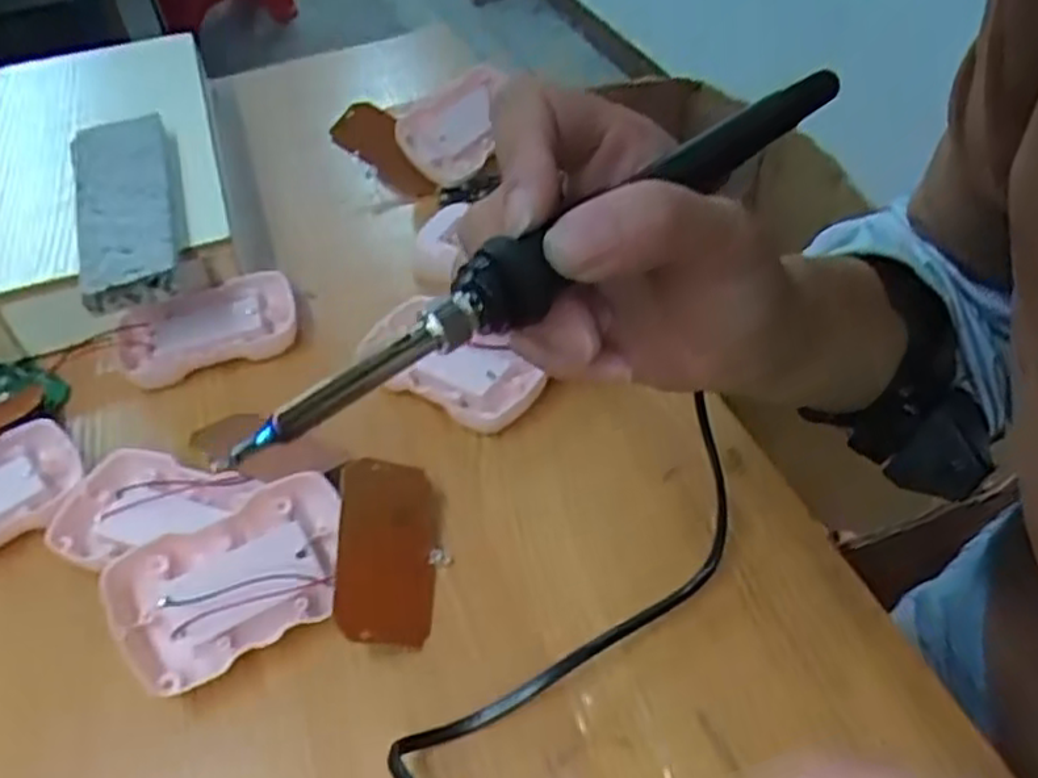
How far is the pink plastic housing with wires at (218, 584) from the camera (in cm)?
31.6
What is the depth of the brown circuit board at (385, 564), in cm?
32.6
